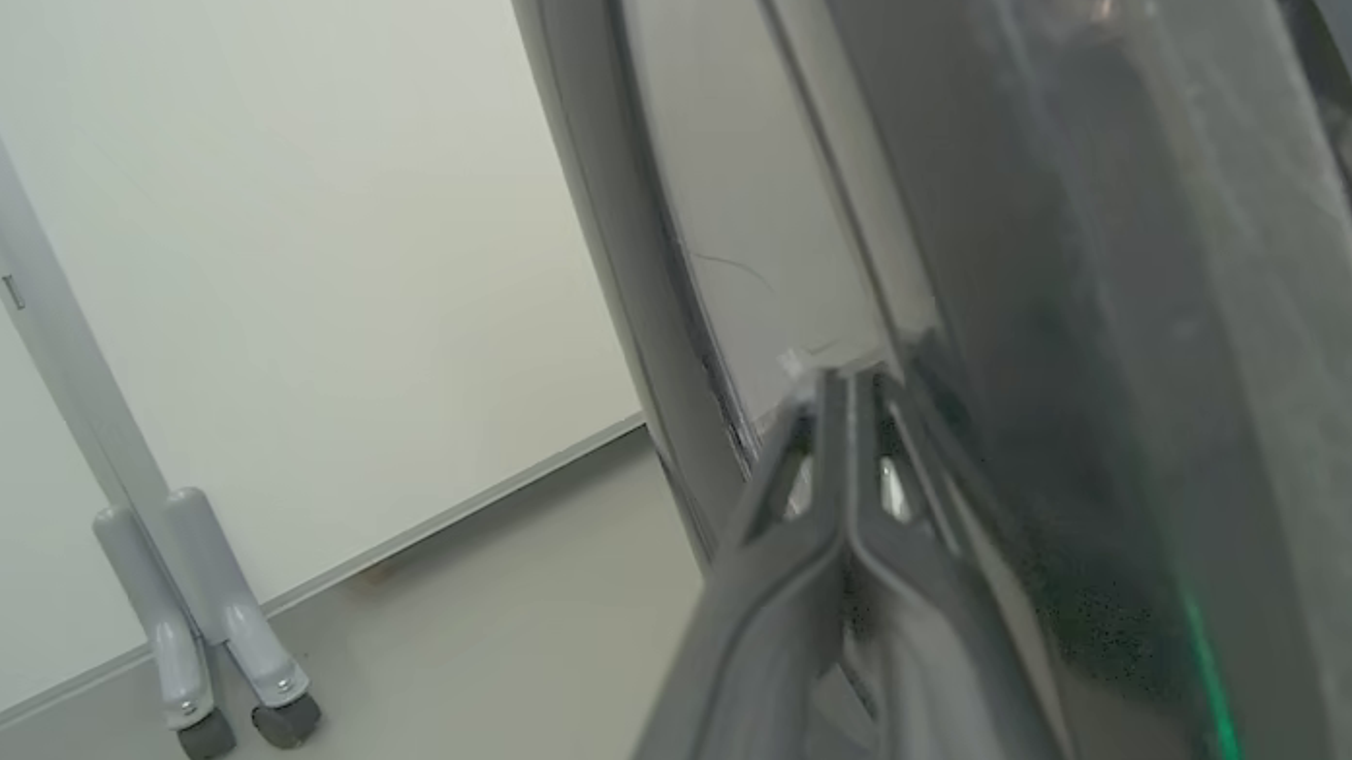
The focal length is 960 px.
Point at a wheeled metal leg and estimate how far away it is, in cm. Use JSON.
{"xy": [289, 712], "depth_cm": 95.3}
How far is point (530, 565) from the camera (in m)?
1.150
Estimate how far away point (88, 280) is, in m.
0.891
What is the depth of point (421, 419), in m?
1.103
